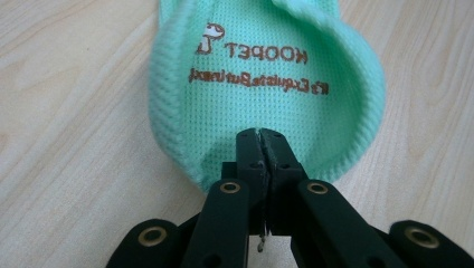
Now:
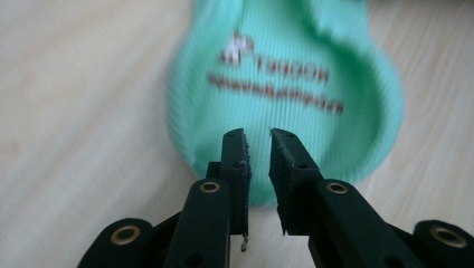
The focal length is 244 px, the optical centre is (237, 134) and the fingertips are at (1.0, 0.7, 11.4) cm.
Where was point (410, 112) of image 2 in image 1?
[423, 99]
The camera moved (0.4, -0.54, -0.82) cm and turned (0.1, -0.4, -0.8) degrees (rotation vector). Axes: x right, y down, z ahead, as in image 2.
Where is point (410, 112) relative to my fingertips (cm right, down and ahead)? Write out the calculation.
Match in image 1: (423, 99)
Lens distortion: small
With the camera's turn undone = (423, 99) rotated by (-0.1, 0.4, 0.8) degrees = (426, 102)
Shift in x = 426 − 410 = 16 px
Pixels from centre = 426 − 237 = 189 px
Depth = (focal length × move right − pixels from centre × move ahead) / shift = (244 × 0.4 − 189 × (-0.82)) / 16 = (97.6 − (-154.98)) / 16 = 252.58 / 16 = 15.8 cm
Right of the camera ≈ 11.4 cm
Down from the camera ≈ -1.4 cm
Offset = (right, down, depth) − fingertips = (11.4, -1.4, 15.8) − (1.0, 0.7, 11.4) = (10.4, -2.1, 4.4) cm
Between the fingers? no
